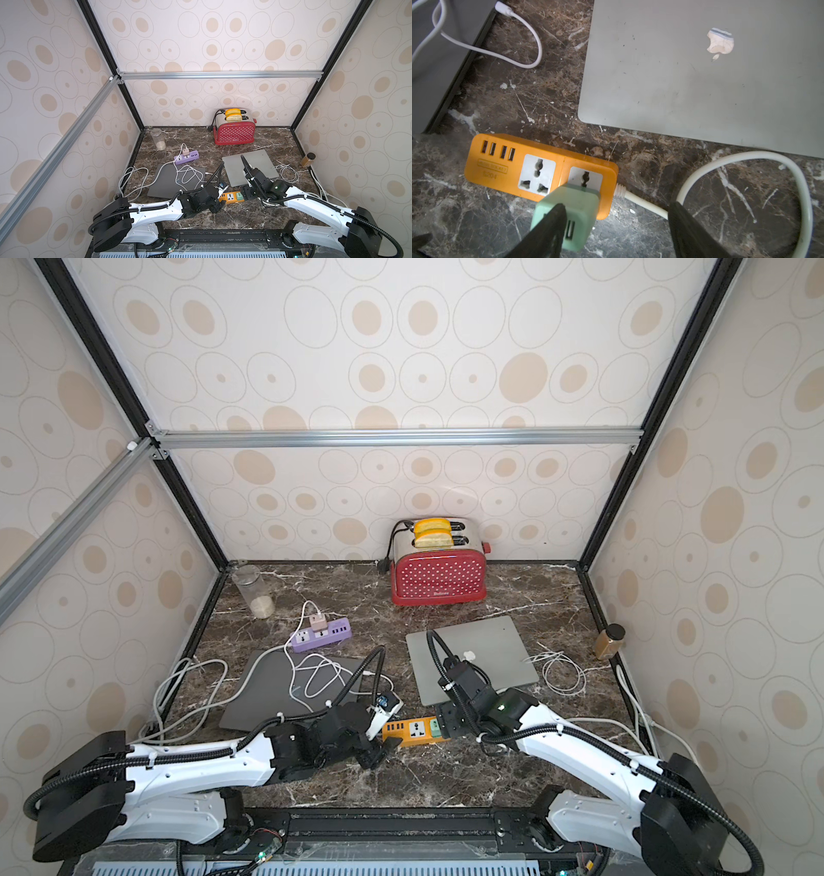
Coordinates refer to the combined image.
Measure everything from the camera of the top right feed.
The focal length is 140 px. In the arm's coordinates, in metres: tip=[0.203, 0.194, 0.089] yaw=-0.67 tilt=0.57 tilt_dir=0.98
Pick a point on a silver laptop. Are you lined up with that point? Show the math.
Silver laptop: at (701, 78)
Where the gripper would land: (620, 183)
Offset right in the picture ≈ 0.090 m
Offset up in the picture ≈ 0.110 m
Picture right, in the arm's axes = (cos(yaw), sin(yaw)) = (cos(-0.67), sin(-0.67)) = (0.784, -0.621)
Picture up, in the arm's axes = (-sin(yaw), cos(yaw)) = (0.621, 0.784)
Move = offset right * picture right + offset up * picture up = 0.090 * (0.784, -0.621) + 0.110 * (0.621, 0.784) = (0.139, 0.030) m
New position = tip + move = (0.203, 0.194) + (0.139, 0.030) = (0.342, 0.224) m
Distance to move = sqrt(0.139^2 + 0.030^2) = 0.142 m
Lined up (within 0.02 m)? 0.142 >= 0.02, so no
